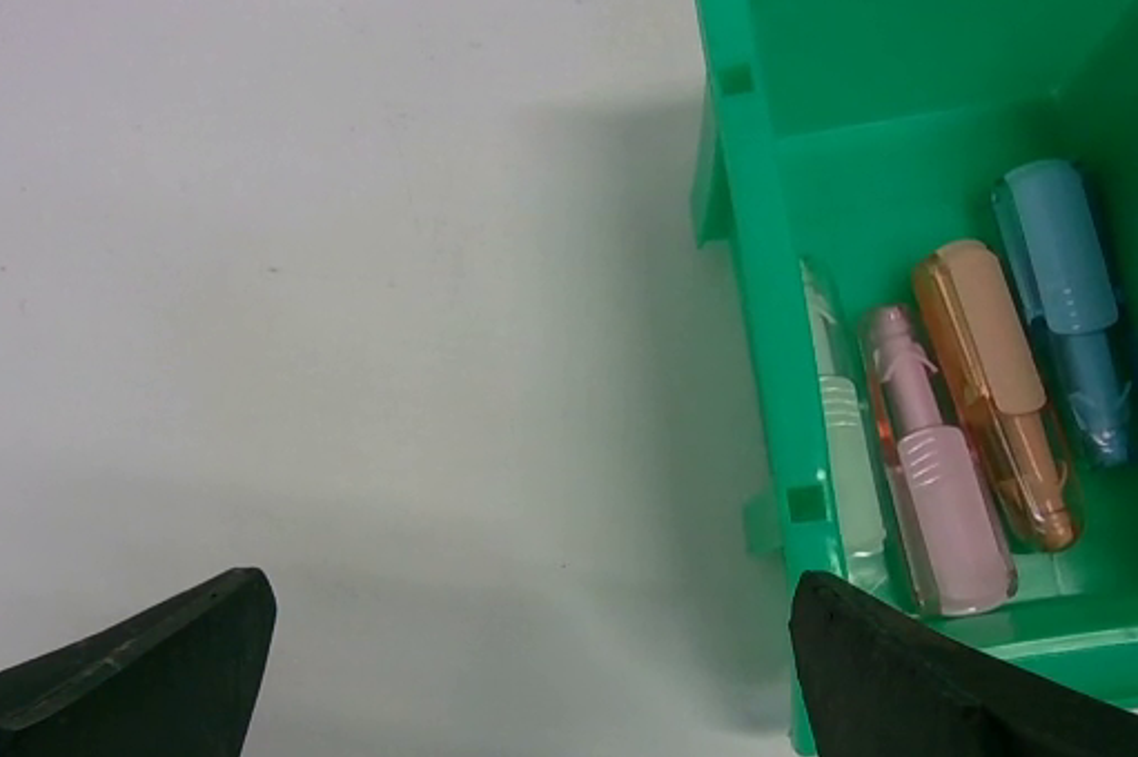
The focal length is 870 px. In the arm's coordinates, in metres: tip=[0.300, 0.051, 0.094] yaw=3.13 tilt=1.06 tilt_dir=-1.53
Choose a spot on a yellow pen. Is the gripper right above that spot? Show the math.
Yellow pen: pixel (963, 292)
Where the gripper would land: (579, 610)
Offset right in the picture ≈ 0.105 m
Offset up in the picture ≈ 0.081 m
Picture right, in the arm's axes = (cos(yaw), sin(yaw)) = (cos(3.13), sin(3.13)) = (-1.000, 0.012)
Picture up, in the arm's axes = (-sin(yaw), cos(yaw)) = (-0.012, -1.000)
Move = offset right × picture right + offset up × picture up = 0.105 × (-1.000, 0.012) + 0.081 × (-0.012, -1.000) = (-0.106, -0.080) m
Target = tip + move = (0.300, 0.051) + (-0.106, -0.080) = (0.194, -0.029) m
Distance to move = √((-0.106)² + (-0.080)²) = 0.133 m
Lined up (within 0.02 m)? 0.133 ≥ 0.02, so no
